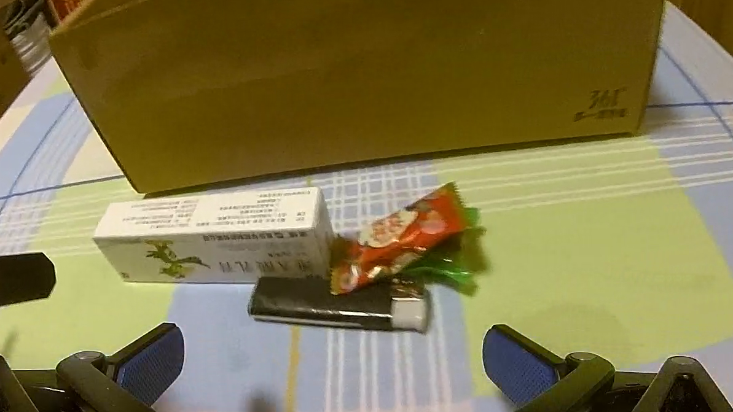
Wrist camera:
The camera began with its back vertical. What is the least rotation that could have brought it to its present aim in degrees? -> ~46 degrees
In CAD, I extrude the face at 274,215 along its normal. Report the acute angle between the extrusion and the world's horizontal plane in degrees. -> ~89 degrees
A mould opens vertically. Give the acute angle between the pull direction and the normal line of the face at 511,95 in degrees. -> ~88 degrees
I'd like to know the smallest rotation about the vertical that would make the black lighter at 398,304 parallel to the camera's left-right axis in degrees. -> ~8 degrees
